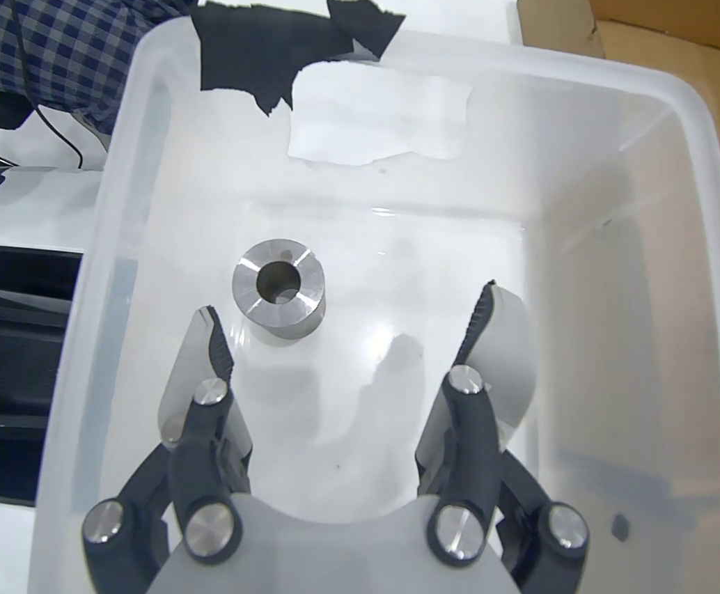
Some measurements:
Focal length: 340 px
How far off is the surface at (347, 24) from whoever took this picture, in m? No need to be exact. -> 0.10 metres
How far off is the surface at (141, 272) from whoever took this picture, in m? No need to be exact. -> 0.10 metres
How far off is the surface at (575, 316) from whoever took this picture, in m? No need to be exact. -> 0.16 metres
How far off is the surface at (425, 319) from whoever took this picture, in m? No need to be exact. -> 0.19 metres
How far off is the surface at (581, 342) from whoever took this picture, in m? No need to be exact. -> 0.16 metres
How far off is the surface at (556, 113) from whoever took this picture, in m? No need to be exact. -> 0.13 metres
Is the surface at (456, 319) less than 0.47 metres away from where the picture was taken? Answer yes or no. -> yes
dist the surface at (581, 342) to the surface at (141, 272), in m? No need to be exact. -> 0.19 metres
